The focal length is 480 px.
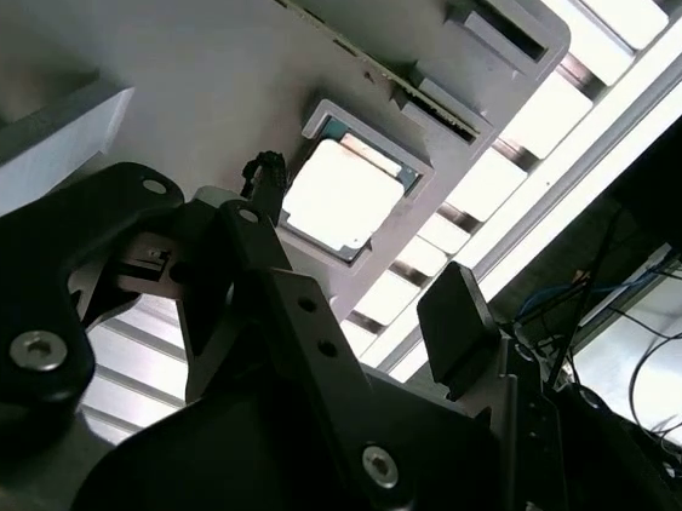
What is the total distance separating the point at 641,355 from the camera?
4.151 feet

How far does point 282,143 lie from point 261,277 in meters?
0.130

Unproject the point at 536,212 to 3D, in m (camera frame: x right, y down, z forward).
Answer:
(0.097, -0.021, 0.242)

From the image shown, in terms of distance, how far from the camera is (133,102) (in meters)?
0.200

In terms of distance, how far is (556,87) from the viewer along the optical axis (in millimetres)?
208

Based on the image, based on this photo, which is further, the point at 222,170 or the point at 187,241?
the point at 222,170

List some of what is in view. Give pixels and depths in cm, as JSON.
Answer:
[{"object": "cpu", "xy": [344, 195], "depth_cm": 20.8}]

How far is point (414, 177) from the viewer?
8.20 inches

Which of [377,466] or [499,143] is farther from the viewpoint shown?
[499,143]

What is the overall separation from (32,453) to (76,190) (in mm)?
53

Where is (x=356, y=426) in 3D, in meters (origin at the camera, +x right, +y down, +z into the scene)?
(0.002, 0.025, 0.069)

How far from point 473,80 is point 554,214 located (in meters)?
0.084

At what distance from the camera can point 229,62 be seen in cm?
19.3

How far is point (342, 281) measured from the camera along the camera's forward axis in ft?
0.822

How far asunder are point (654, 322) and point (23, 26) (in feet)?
4.564

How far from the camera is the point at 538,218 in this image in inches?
9.54

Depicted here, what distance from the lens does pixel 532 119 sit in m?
0.215

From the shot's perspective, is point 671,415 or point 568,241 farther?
point 671,415
